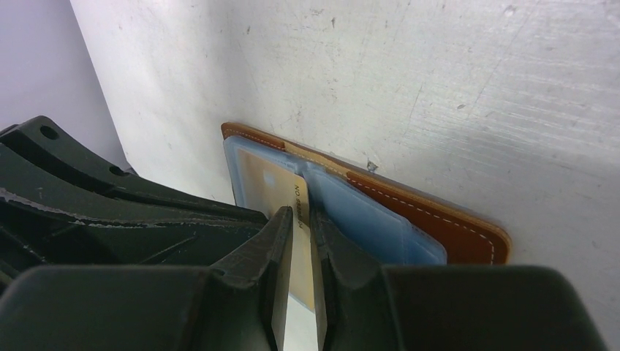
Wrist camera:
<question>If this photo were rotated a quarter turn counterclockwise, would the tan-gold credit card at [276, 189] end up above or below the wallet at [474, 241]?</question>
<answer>below</answer>
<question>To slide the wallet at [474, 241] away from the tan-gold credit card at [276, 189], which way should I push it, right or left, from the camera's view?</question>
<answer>right</answer>
